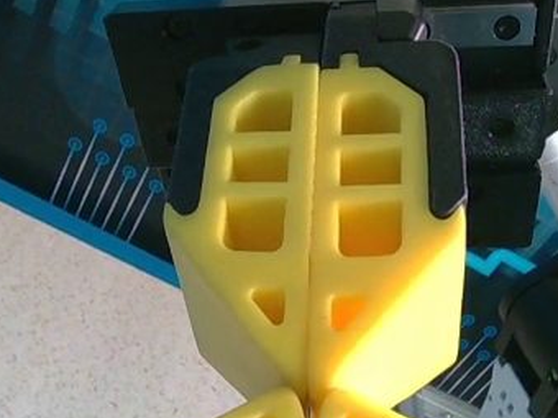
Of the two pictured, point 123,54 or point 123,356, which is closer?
point 123,54

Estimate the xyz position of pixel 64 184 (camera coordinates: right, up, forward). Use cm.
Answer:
(-27.3, 3.2, 82.5)

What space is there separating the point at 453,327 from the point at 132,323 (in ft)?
2.19

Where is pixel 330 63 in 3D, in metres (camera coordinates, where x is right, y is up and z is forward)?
(0.010, 0.028, 0.122)

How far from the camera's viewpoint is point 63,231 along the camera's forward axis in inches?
31.34

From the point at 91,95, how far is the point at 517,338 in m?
0.55

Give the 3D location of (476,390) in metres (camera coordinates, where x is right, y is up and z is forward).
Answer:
(0.283, -0.260, 0.907)

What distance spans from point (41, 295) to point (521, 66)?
650mm

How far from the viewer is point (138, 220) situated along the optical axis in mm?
838

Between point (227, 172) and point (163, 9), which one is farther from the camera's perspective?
point (163, 9)

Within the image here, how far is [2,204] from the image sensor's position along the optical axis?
783 mm

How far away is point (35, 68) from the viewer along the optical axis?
0.75 metres

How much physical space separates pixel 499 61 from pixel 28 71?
27.72 inches

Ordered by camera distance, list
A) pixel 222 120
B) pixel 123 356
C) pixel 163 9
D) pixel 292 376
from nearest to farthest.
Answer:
pixel 292 376 → pixel 222 120 → pixel 163 9 → pixel 123 356

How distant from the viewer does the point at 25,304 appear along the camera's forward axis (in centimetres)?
68.5

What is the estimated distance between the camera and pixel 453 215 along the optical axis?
10.0 cm

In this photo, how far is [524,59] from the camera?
0.15 m

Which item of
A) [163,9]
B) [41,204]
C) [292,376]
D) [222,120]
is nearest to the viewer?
[292,376]

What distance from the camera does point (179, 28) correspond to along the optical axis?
5.65 inches

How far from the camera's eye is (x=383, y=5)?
130mm

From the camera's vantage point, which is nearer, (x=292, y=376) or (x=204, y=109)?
(x=292, y=376)

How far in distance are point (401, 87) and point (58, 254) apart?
0.71 m

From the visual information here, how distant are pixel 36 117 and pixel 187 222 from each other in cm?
73.8
